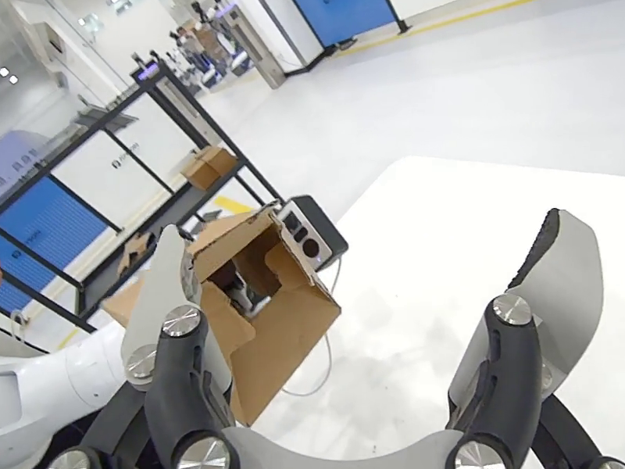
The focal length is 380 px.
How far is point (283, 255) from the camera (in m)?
0.197
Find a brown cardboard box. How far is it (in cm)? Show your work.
Location: (213, 162)
Endpoints: (191, 183), (226, 149)
Size in the image = √((226 − 191)² + (183 − 149)²) = 49 px
Physical size ≈ 17.8 cm
Depth = focal length × physical size / size in the image = 380 × 17.8 / 49 = 138.0 cm
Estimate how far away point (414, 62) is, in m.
3.006
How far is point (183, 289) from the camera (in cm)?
10.4
